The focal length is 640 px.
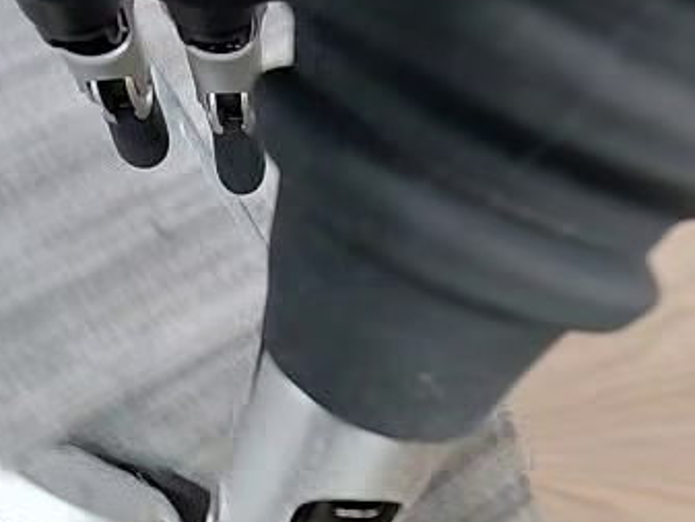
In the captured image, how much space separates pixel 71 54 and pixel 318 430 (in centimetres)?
11.4

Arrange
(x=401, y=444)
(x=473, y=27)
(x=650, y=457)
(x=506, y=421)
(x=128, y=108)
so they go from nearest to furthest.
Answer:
(x=473, y=27), (x=401, y=444), (x=128, y=108), (x=650, y=457), (x=506, y=421)

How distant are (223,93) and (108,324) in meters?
0.47

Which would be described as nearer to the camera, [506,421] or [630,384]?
[630,384]

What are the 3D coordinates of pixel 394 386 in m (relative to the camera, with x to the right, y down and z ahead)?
(0.005, 0.013, 0.065)

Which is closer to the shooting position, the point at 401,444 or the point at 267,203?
the point at 401,444

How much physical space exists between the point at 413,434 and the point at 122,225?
1.954 ft

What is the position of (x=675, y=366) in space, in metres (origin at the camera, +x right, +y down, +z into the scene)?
(0.199, 0.066, 0.415)

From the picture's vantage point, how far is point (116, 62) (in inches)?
6.11

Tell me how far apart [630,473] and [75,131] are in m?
0.57

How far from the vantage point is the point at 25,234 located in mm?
591

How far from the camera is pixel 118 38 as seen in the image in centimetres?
14.3

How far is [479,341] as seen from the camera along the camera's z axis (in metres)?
0.06

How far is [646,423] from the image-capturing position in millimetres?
446

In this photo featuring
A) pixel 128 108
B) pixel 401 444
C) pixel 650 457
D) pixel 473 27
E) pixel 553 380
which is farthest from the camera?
pixel 553 380

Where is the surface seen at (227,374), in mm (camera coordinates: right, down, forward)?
(-114, 107, 598)

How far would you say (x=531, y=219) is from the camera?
0.05 meters

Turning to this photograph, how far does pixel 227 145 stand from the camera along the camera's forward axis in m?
0.19

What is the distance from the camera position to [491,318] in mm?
60

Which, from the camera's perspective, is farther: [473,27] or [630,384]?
[630,384]

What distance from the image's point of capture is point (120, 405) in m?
0.56

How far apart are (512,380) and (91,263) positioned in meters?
0.59

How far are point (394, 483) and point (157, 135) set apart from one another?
15.4 centimetres
